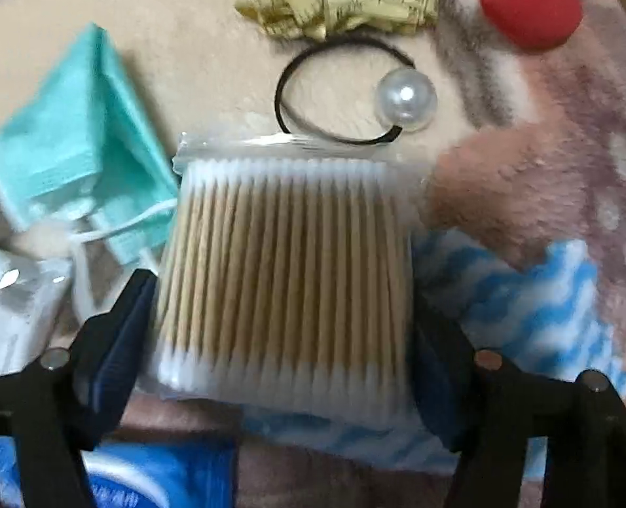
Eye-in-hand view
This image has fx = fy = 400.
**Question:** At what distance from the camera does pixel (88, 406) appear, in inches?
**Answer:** 2.6 inches

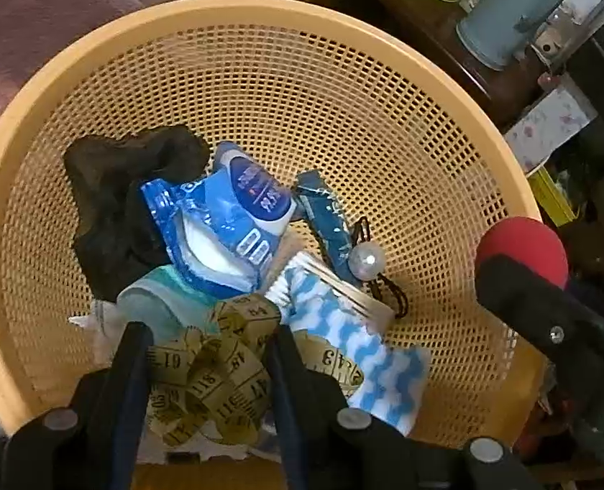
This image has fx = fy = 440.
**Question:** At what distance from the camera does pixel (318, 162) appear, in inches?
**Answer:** 11.7 inches

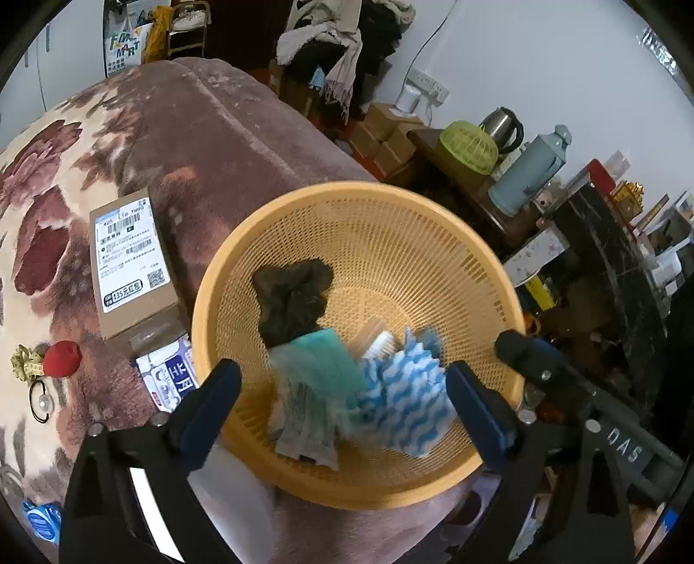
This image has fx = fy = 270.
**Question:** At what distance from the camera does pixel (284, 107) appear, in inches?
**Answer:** 19.7 inches

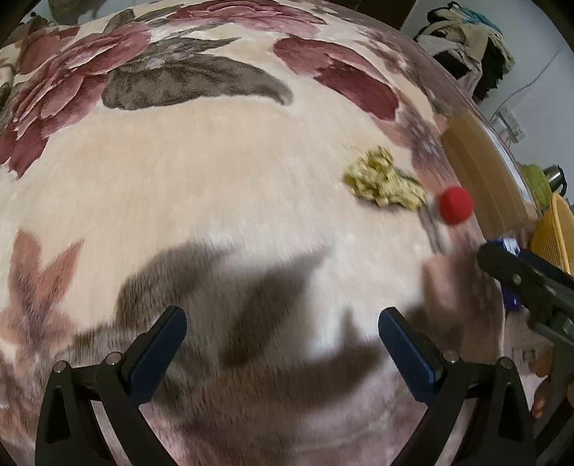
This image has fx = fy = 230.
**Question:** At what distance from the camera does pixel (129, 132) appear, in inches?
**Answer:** 7.3 inches

